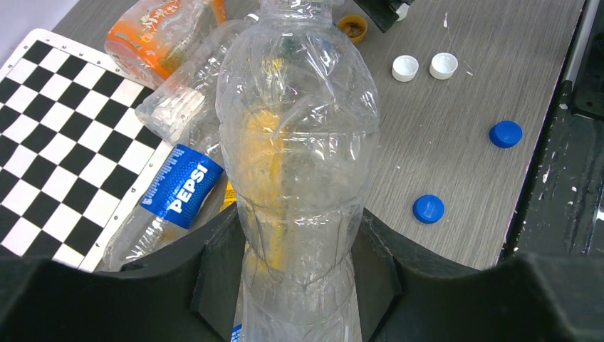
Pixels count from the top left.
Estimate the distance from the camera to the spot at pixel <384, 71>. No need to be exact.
0.40 m.
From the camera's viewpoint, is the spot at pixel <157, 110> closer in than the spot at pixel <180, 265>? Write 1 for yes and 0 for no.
0
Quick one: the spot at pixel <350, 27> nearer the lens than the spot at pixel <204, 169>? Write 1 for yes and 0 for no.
0
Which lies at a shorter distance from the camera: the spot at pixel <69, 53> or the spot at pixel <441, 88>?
The spot at pixel <441, 88>.
